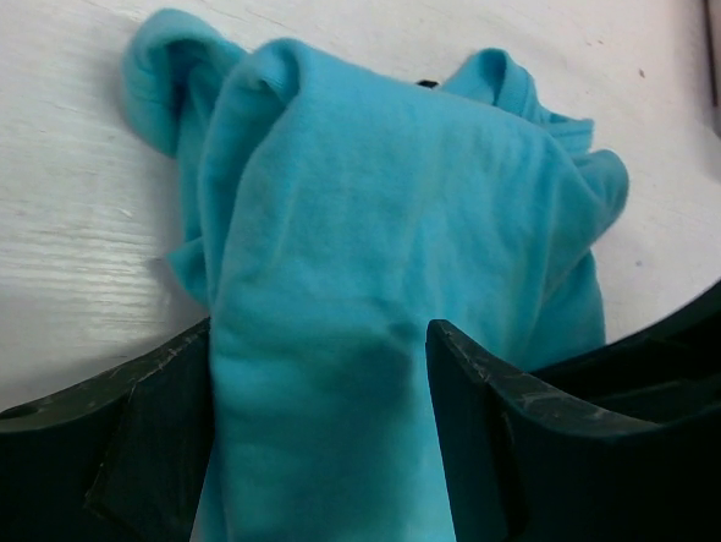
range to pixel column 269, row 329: 4.8in
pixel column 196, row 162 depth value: 5.5in
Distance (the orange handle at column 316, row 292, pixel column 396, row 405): not found
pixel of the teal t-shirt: column 364, row 284
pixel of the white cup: not in view
